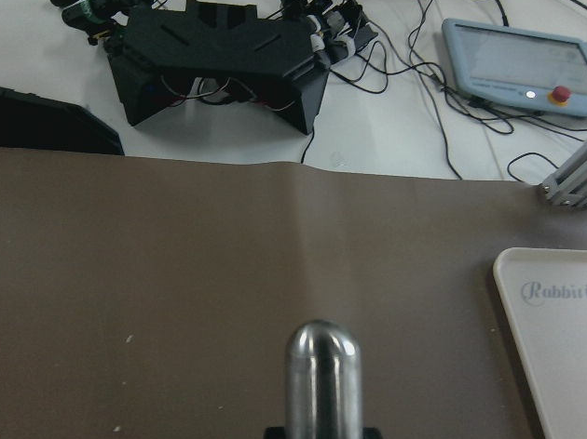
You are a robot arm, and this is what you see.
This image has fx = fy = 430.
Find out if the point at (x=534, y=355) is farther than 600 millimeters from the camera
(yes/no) No
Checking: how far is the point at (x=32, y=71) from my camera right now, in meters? Around 0.648 meters
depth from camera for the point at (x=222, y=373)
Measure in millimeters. Around 370 millimeters
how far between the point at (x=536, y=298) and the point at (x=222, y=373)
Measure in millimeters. Around 330 millimeters
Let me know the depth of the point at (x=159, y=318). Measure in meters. Around 0.387 meters
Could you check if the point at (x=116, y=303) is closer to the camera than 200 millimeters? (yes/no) No
